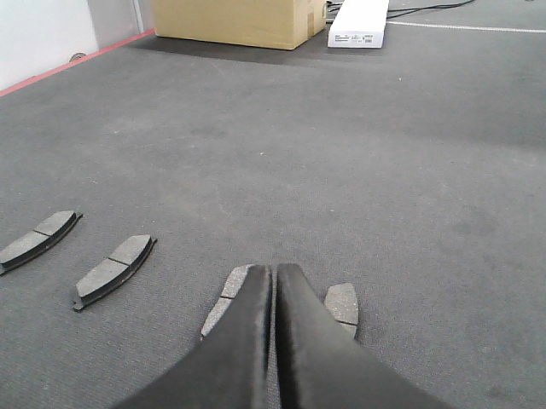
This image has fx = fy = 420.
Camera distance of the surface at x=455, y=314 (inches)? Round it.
16 in
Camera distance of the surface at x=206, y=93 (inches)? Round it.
35 in
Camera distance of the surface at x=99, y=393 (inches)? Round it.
14 in
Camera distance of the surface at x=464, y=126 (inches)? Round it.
28 in
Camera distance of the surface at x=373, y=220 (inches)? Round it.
21 in
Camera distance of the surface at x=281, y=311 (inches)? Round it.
4 in
